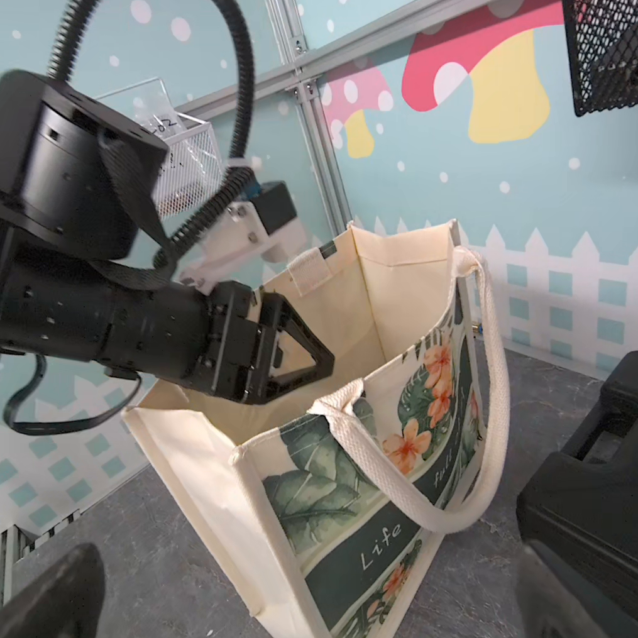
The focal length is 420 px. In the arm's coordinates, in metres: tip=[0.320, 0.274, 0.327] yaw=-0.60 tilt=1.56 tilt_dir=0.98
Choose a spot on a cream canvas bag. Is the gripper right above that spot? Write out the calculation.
Cream canvas bag: at (344, 493)
Going straight down, the gripper lands: below the image
Offset right in the image ≈ -0.019 m
Offset up in the image ≈ 0.143 m
Image right, in the arm's axes = (cos(yaw), sin(yaw)) = (cos(-0.60), sin(-0.60)) = (0.825, -0.565)
Image up, in the arm's axes = (-sin(yaw), cos(yaw)) = (0.565, 0.825)
Move = offset right × image right + offset up × image up = -0.019 × (0.825, -0.565) + 0.143 × (0.565, 0.825) = (0.065, 0.129) m
Goal = tip + move = (0.320, 0.274) + (0.065, 0.129) = (0.385, 0.403) m
Distance to move = √(0.065² + 0.129²) = 0.144 m
Lined up (within 0.02 m)? 0.144 ≥ 0.02, so no
